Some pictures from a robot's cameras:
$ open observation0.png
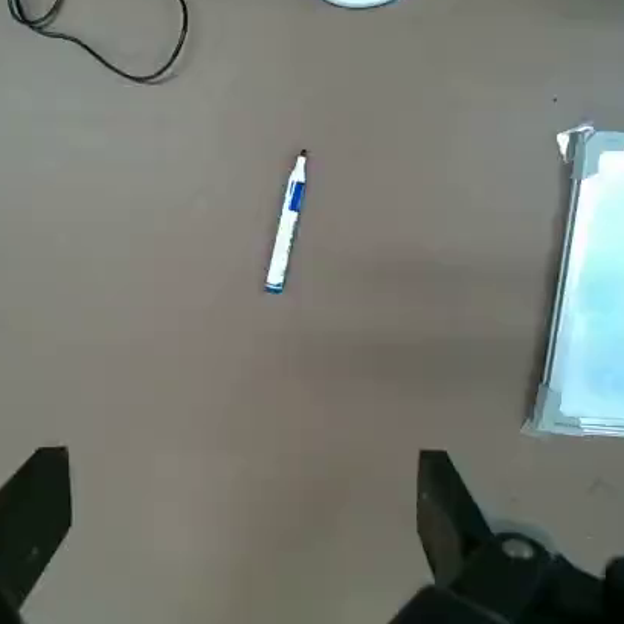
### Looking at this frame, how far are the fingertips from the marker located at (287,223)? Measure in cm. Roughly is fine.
about 41 centimeters

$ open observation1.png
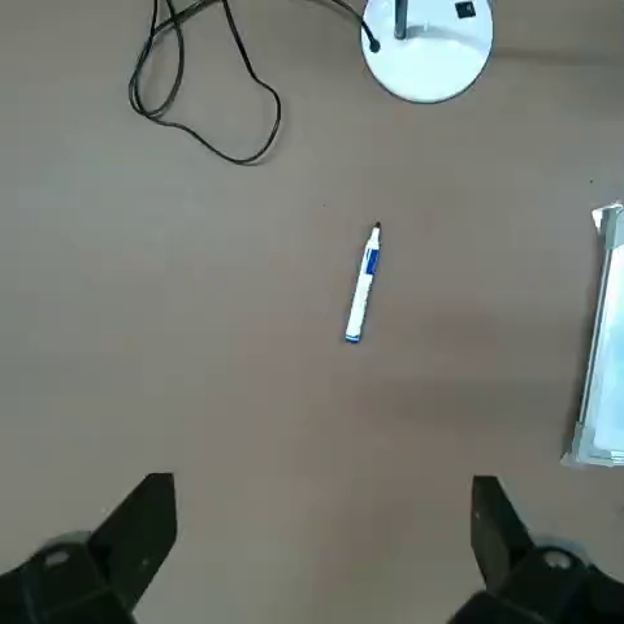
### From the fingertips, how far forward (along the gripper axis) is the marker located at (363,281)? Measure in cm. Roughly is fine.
about 41 centimeters

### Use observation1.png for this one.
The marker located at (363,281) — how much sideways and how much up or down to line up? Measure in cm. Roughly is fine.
right: 1 centimeter, then up: 4 centimeters

